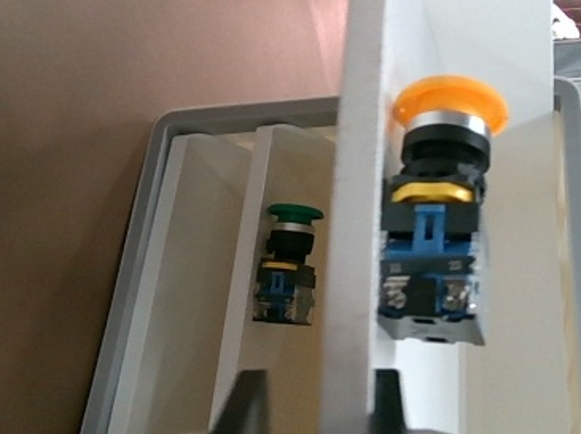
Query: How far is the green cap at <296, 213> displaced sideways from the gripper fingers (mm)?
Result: left 31 millimeters
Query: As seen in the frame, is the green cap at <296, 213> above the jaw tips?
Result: yes
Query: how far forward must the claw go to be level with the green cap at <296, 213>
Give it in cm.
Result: 24.0 centimeters
